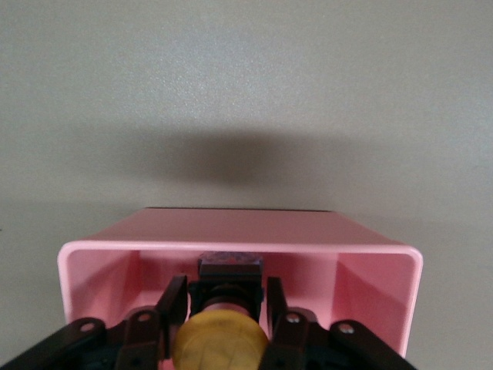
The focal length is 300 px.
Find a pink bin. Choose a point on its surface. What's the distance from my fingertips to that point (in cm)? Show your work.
Where the fingertips would meet: pixel (228, 294), depth: about 16.4 cm
Pink bin: pixel (341, 271), depth: about 19.2 cm
Forward = object depth - fingertip depth = 19.2 - 16.4 = 2.8 cm
Right of the fingertips: about 7.1 cm
Down from the fingertips: about -0.5 cm
Total distance = sqrt(forward^2 + right^2 + down^2) = sqrt(2.8^2 + 7.1^2 + (-0.5)^2) = 7.6 cm
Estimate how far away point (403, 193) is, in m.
0.191
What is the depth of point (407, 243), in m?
0.199
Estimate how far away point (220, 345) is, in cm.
10.7
